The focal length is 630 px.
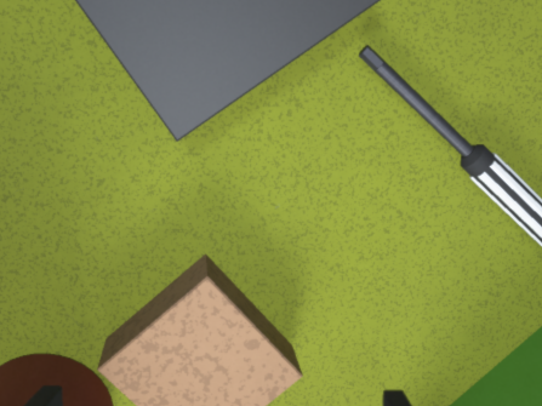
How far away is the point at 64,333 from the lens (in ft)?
0.982

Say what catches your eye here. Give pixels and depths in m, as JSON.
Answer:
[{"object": "screwdriver", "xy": [481, 164], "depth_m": 0.290}, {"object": "box", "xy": [199, 359], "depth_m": 0.275}]

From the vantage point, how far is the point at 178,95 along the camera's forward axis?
9.79 inches

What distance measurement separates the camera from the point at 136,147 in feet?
0.930

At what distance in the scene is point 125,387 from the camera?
274mm

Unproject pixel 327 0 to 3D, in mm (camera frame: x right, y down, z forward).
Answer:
(22, -77, 248)

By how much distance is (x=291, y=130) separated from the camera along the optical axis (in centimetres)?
29.0

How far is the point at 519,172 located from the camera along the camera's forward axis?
30.9 centimetres

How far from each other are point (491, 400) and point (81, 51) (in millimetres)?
255

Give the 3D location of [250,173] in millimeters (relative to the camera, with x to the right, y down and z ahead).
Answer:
(-10, -13, 293)

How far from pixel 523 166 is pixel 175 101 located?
17.1 cm

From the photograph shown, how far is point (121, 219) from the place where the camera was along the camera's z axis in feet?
0.952

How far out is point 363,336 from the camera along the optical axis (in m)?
0.319
